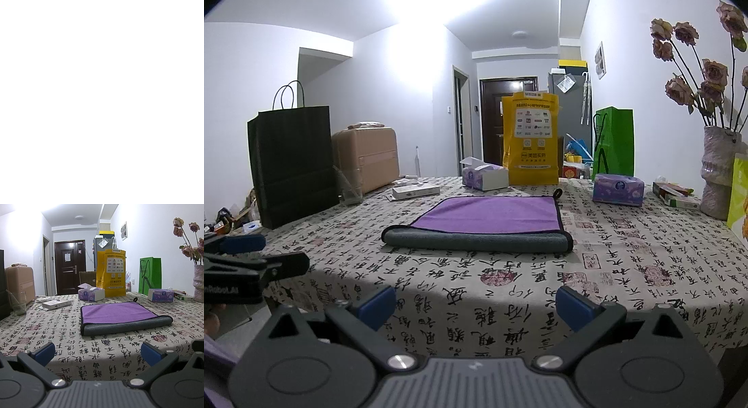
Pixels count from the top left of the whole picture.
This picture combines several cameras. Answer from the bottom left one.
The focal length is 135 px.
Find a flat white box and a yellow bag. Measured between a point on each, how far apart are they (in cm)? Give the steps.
Flat white box: pixel (56, 304), depth ≈ 63.9 cm
Yellow bag: pixel (114, 273), depth ≈ 80.4 cm
Offset in the image plane ≈ 36.1 cm
Depth offset = 80.4 − 63.9 = 16.5 cm
Total distance = √(offset in the image plane² + depth offset²) = √(36.1² + 16.5²) = 39.7 cm
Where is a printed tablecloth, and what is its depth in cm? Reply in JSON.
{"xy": [63, 334], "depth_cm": 37.1}
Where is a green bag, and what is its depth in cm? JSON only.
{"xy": [150, 275], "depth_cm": 83.5}
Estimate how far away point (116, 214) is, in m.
2.777
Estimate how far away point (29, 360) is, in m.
0.076
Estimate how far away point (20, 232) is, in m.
2.395
